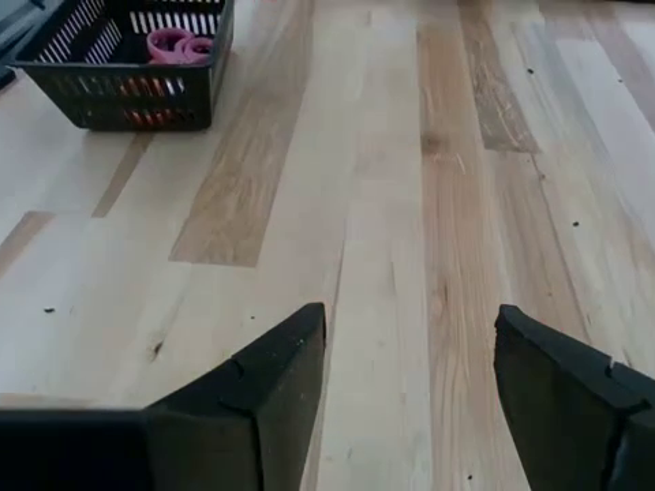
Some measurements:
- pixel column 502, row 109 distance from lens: 33 centimetres
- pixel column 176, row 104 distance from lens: 29 centimetres
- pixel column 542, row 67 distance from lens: 37 centimetres
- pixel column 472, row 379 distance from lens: 19 centimetres
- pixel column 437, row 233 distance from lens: 25 centimetres
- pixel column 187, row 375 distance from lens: 19 centimetres
